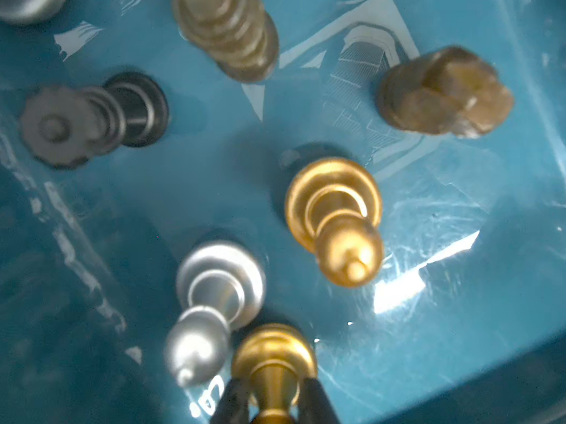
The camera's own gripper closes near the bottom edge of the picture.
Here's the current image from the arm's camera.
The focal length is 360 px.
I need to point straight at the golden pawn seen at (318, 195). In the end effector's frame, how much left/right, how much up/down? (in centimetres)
Move 1.0 cm right and 4.8 cm up.
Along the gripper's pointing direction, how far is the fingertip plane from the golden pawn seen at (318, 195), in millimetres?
About 18 mm.
